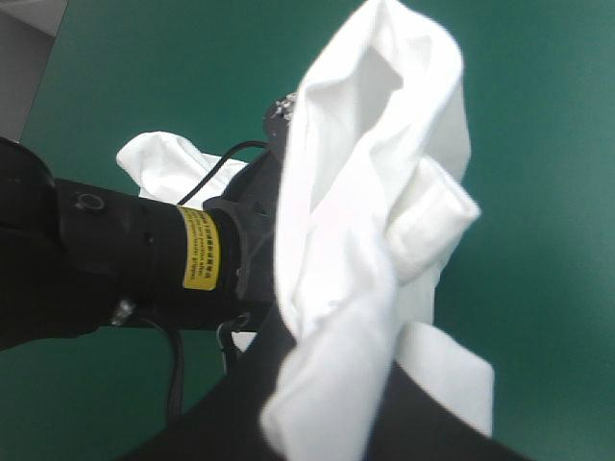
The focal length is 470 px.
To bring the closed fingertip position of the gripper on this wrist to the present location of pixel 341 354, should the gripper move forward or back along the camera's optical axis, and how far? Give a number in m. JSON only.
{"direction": "back", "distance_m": 0.038}

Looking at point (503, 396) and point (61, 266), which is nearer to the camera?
point (61, 266)

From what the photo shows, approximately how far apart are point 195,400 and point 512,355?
10.09 inches

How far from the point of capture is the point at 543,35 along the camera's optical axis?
307mm

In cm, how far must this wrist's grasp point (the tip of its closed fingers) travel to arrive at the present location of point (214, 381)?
30.2

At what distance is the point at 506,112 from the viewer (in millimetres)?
309

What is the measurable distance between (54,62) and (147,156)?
381 millimetres

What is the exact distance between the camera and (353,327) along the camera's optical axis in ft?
0.291

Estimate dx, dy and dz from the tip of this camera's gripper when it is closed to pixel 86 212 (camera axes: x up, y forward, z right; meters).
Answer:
(0.030, 0.078, -0.094)

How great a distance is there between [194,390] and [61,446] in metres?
0.195

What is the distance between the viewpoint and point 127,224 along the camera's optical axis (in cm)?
21.1

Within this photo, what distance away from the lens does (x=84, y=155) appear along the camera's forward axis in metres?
0.582

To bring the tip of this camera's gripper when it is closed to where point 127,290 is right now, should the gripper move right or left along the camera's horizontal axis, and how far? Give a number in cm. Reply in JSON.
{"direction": "left", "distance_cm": 8.1}

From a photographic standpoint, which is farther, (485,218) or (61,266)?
(485,218)

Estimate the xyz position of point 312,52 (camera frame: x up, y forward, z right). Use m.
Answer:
(0.135, 0.412, 0.005)

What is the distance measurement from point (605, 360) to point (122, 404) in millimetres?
398

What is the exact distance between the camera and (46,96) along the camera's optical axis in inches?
26.41

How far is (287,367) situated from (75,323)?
6.16 inches

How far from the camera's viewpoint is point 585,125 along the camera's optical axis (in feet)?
0.925

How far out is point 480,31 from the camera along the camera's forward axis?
1.087ft

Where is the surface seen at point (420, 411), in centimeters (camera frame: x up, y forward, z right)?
(-3.0, 7.2, 1.7)

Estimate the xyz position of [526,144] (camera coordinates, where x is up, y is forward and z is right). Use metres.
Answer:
(0.040, 0.298, 0.137)

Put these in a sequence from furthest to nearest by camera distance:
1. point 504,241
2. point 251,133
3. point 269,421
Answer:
point 251,133 → point 504,241 → point 269,421

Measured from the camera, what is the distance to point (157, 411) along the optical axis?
42.2 cm

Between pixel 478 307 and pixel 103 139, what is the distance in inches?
18.22

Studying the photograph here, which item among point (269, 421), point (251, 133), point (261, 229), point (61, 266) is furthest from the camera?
point (251, 133)
